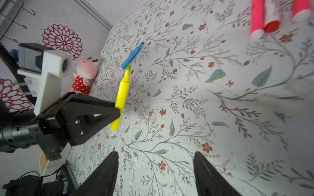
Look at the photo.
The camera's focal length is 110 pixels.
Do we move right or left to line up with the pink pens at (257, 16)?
right

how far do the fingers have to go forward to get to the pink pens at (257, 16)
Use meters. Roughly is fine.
0.14

